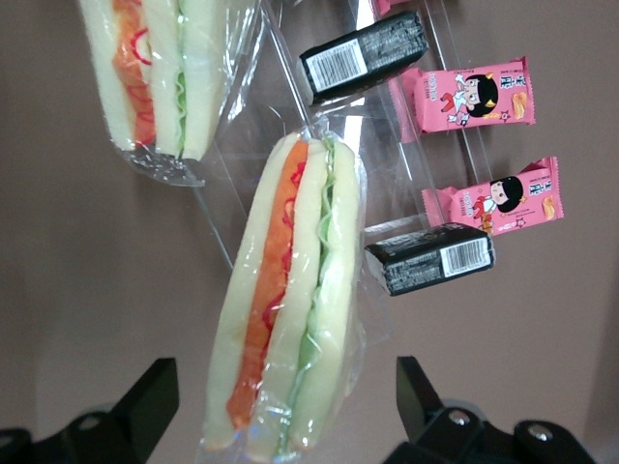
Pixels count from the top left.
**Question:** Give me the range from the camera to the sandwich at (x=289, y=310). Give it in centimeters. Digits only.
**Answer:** 14.7

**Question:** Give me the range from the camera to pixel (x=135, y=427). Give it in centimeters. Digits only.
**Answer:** 10.8

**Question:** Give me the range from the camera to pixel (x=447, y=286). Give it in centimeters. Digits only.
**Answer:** 40.0

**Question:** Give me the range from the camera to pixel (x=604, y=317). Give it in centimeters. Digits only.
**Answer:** 43.3

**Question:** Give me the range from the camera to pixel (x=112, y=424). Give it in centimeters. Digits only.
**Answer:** 9.6

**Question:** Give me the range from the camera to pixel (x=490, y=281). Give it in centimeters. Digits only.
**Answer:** 40.6

